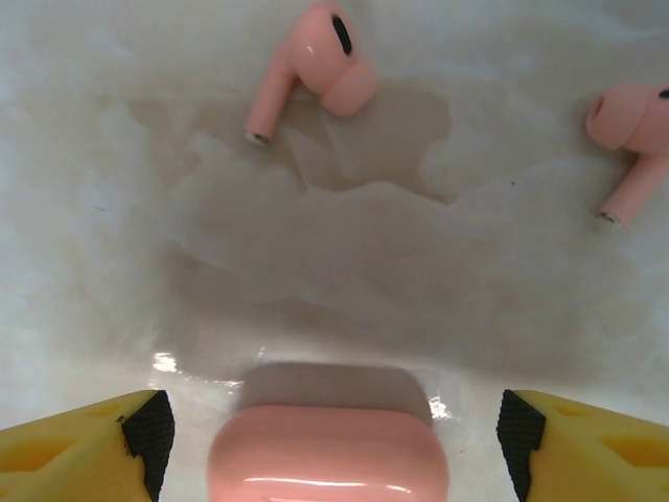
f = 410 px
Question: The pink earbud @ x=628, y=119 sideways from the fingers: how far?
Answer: Right by 6 cm.

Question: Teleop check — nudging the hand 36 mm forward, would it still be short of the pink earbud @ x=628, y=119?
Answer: No.

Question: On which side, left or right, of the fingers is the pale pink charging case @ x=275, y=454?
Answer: Left.

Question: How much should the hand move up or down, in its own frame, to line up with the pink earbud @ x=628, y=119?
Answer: Up by 6 cm.

